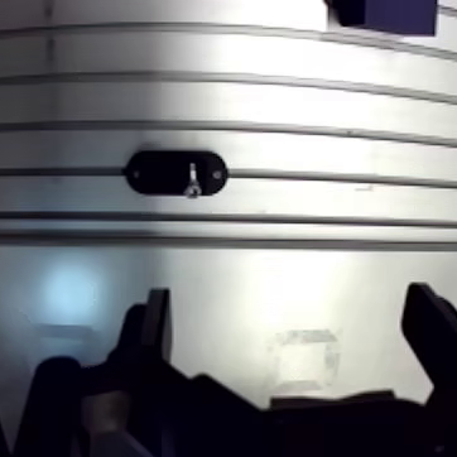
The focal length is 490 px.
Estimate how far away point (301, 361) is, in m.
0.596
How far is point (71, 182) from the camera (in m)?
0.502
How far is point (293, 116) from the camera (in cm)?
48.3
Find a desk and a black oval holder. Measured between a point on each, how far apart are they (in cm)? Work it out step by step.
Desk: pixel (303, 125), depth ≈ 49.1 cm
Black oval holder: pixel (150, 172), depth ≈ 49.0 cm
Difference in the image plane ≈ 16.6 cm
Depth difference = 49.1 - 49.0 = 0.1 cm
Total distance = sqrt(difference in the image plane^2 + depth difference^2) = sqrt(16.6^2 + 0.1^2) = 16.6 cm
